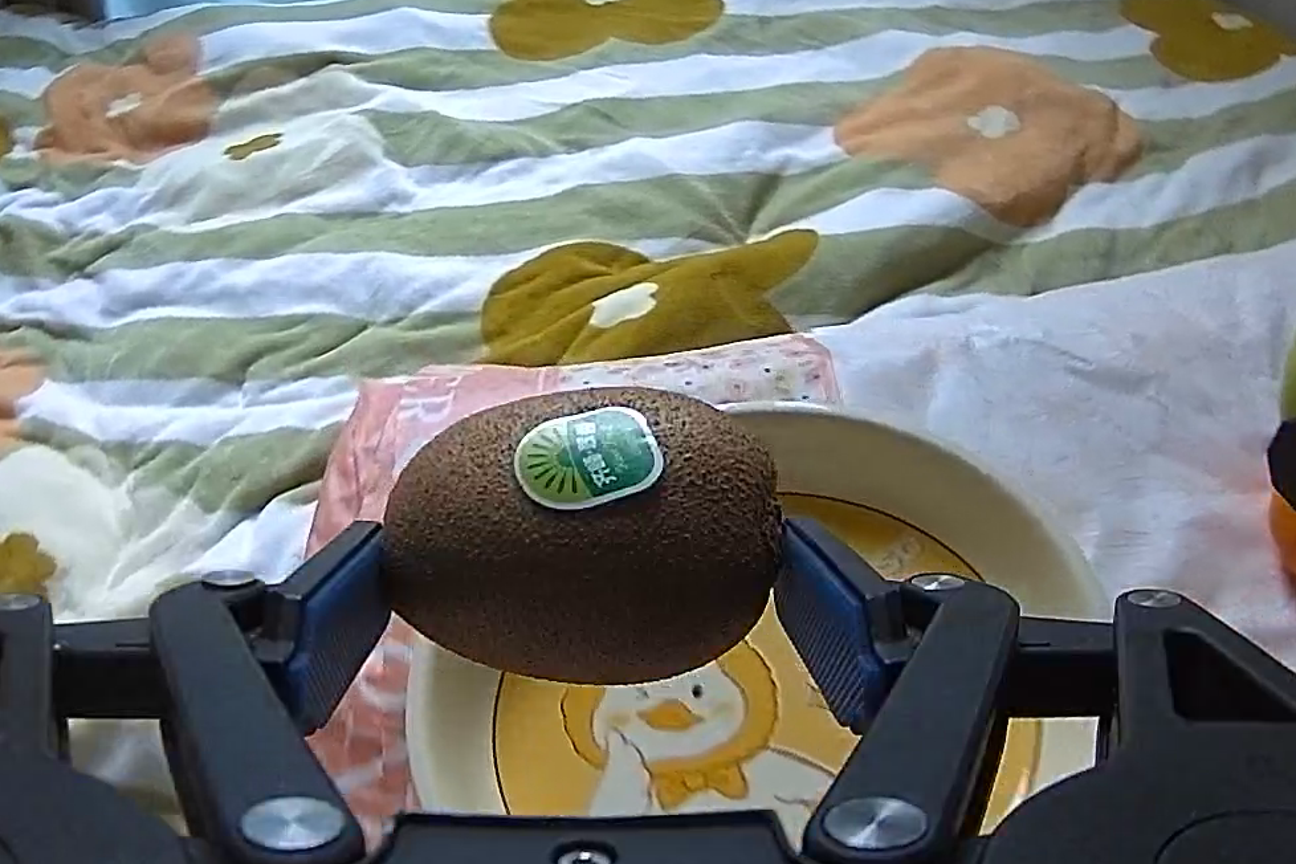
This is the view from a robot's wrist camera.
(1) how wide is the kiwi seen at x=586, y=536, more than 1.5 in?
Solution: Yes
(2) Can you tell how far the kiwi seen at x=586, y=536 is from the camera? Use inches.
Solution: 5.0
